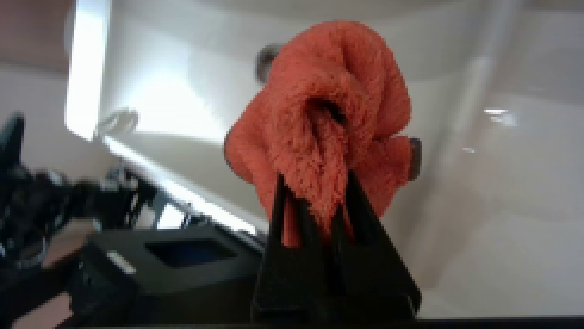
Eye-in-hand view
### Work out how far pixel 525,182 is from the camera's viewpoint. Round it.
27 cm

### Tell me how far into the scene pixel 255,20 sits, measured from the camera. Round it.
48 cm

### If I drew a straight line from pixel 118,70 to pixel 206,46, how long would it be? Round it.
17 cm

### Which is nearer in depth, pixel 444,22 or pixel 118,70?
Pixel 444,22

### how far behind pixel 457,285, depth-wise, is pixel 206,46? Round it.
25 cm

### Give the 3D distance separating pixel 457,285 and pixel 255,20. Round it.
47 cm

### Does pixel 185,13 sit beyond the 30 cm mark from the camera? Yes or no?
Yes

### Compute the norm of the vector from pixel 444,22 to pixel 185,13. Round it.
47 cm

